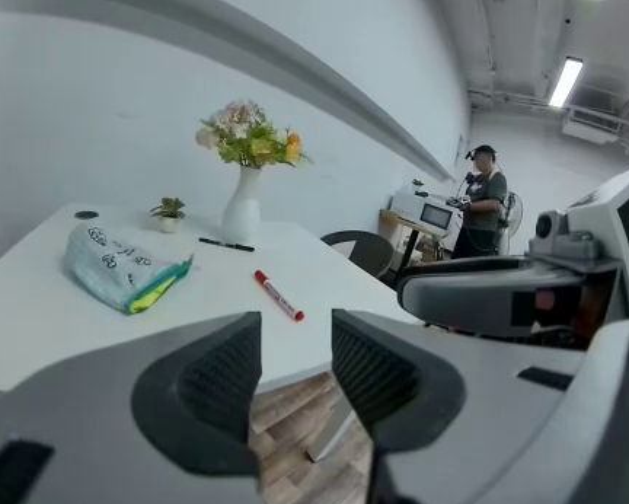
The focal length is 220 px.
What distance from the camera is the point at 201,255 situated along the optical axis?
0.442 m

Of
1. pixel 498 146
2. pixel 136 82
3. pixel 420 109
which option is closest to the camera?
pixel 136 82

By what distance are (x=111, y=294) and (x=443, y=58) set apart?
3019 millimetres

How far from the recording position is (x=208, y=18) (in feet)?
1.438

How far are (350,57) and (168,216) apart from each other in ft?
3.510

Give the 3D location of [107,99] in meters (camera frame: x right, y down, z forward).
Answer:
(-0.632, -0.430, 0.392)

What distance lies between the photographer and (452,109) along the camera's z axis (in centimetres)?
229.1

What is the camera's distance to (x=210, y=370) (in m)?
0.075

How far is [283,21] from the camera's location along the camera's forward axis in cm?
51.2

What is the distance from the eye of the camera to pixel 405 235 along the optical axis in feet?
8.924

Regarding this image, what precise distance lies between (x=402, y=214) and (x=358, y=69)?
140.8 centimetres

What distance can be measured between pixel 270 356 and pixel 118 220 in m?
0.520

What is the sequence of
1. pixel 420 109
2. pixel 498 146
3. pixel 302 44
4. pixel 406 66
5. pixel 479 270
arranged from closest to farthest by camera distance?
pixel 479 270 → pixel 302 44 → pixel 406 66 → pixel 420 109 → pixel 498 146

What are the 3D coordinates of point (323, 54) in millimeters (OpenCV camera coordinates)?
(55, -830, 698)

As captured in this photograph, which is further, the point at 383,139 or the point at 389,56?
the point at 383,139

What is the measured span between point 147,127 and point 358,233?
4.388 feet

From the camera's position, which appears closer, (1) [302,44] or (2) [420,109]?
(1) [302,44]

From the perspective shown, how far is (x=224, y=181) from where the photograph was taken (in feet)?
2.721

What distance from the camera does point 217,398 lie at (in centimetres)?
7.9

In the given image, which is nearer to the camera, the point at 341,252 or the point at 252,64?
the point at 252,64

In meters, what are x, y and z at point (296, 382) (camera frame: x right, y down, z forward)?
(-0.021, 0.166, 0.267)

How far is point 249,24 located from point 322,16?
0.355 meters

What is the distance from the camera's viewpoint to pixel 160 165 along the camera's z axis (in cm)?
62.0
